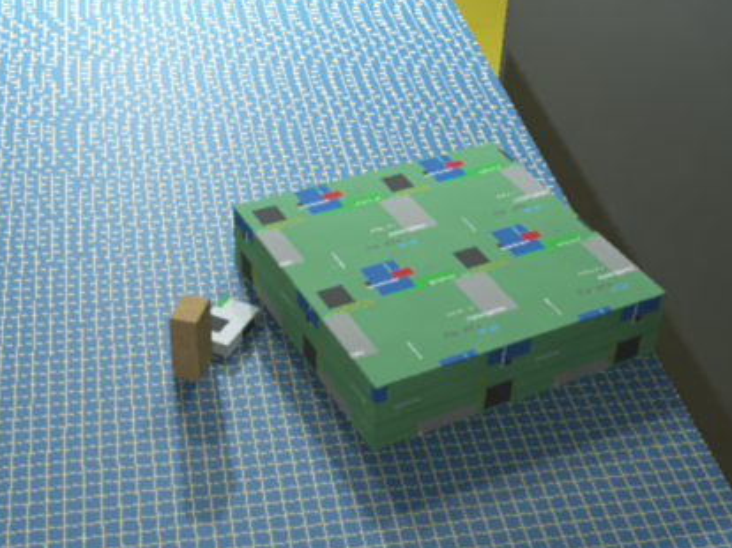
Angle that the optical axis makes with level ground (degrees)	37
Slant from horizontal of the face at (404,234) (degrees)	0
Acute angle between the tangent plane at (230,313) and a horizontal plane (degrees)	0
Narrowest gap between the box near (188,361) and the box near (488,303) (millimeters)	61
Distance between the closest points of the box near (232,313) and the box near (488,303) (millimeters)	10
